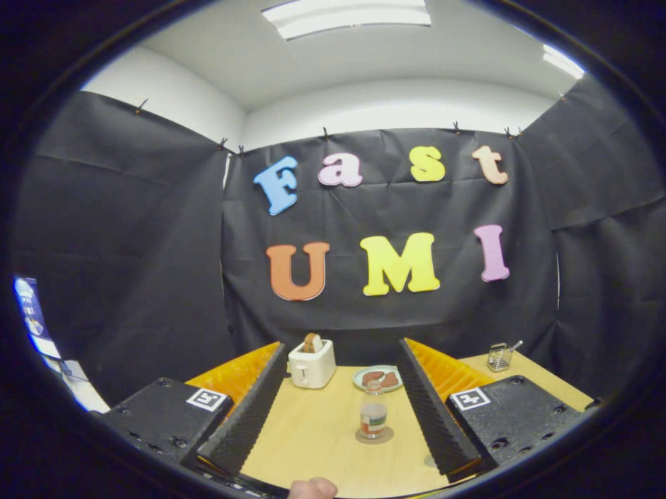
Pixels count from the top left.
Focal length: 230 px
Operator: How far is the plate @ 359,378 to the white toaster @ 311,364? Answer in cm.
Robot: ~20.7 centimeters.
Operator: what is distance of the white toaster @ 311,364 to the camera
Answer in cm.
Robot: ~65.8 centimeters.
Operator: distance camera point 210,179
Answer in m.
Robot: ~1.144 meters.
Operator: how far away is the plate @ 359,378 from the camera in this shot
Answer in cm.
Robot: ~70.5 centimeters.
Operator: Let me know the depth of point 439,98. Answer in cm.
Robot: ~148.5 centimeters.
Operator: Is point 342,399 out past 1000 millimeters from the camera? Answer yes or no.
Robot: No.
